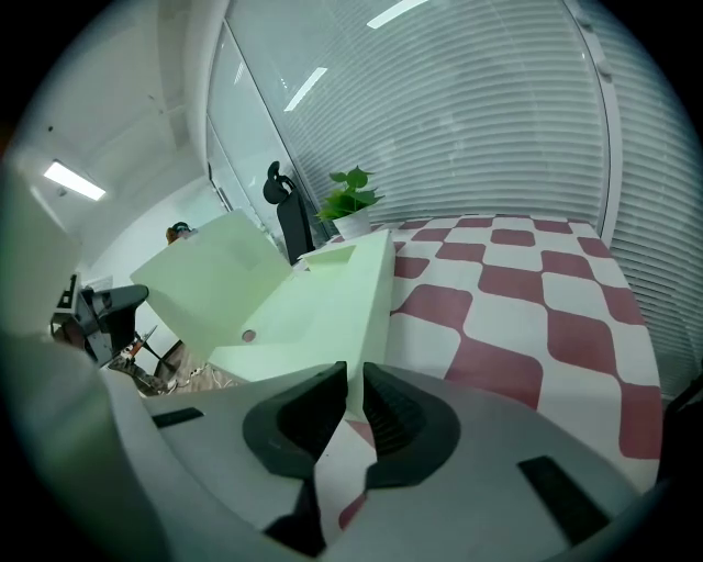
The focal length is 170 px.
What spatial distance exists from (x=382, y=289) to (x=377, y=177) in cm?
48.7

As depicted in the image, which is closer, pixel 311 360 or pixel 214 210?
pixel 311 360

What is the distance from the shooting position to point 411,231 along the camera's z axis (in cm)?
43.1

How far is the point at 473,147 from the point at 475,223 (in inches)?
7.49

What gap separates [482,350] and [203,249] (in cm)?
50.3

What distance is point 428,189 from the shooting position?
1.410 ft

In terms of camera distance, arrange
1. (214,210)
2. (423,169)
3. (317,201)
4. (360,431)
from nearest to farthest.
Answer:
(360,431)
(423,169)
(317,201)
(214,210)

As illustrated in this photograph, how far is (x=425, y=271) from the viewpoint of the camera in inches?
10.43

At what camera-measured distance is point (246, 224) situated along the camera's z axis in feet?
1.289

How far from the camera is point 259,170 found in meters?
0.960

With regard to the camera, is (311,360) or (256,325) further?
(256,325)

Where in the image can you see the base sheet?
(320, 312)

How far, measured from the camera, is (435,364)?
142 millimetres

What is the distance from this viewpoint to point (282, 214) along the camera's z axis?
89.3cm

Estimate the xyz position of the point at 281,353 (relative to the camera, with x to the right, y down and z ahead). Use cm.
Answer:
(-7.0, 7.0, 14.6)

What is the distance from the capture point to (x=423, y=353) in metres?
0.156

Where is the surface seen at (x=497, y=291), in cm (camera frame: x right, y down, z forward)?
(18.2, 1.2, 17.2)

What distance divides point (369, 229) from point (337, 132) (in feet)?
1.320
